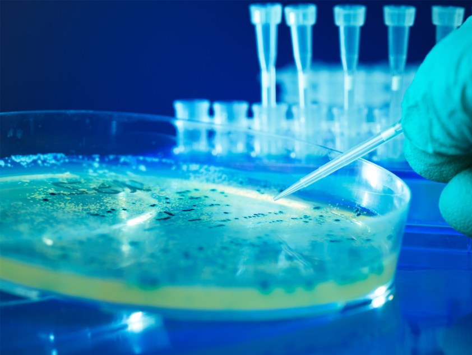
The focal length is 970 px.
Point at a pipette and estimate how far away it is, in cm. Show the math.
Location: (343, 160)
Edge pixels: (273, 199), (402, 125)
Apparent span = √((402 − 273)² + (199 − 125)²) = 149 px
Real span ≈ 2.8 cm
Distance = focal length × real span ÷ apparent span = 970 × 2.8 ÷ 149 = 18.2 cm
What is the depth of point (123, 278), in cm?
14.9
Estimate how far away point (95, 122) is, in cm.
22.6
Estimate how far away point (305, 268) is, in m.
0.15
